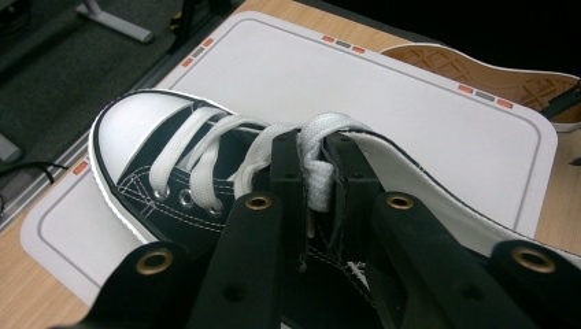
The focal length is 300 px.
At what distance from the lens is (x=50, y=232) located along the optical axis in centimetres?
17.5

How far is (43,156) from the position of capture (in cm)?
118.6

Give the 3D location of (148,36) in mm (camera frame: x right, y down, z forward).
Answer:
(-696, -629, 1447)

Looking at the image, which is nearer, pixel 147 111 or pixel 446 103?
pixel 147 111

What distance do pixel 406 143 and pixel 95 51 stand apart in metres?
1.72

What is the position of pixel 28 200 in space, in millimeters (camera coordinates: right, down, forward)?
(-981, 135, 1102)

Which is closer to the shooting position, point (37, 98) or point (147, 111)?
point (147, 111)

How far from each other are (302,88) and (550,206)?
1.095 feet

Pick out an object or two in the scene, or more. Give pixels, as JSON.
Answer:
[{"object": "black shoe", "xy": [206, 185]}]

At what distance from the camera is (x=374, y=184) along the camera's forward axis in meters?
0.08

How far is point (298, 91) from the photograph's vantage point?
8.68 inches

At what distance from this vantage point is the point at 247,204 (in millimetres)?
77

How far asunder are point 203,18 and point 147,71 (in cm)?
41.3

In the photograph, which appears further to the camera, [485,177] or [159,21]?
[159,21]

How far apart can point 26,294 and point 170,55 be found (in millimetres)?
1319

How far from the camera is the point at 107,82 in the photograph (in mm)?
1358

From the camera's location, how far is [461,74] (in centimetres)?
36.6

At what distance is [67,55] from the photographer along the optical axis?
1450 mm
